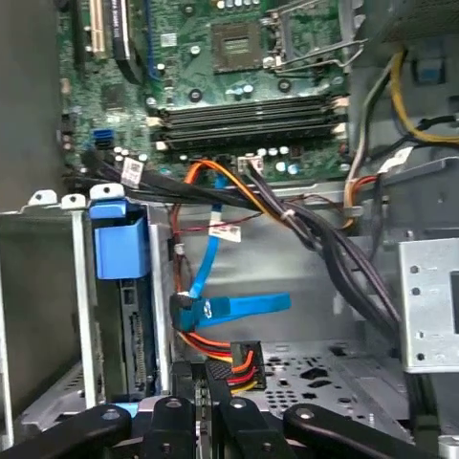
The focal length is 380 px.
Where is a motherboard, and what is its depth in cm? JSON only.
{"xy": [171, 83], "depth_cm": 32.5}
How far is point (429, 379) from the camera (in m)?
0.19
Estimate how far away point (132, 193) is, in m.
0.27
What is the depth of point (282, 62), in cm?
31.2
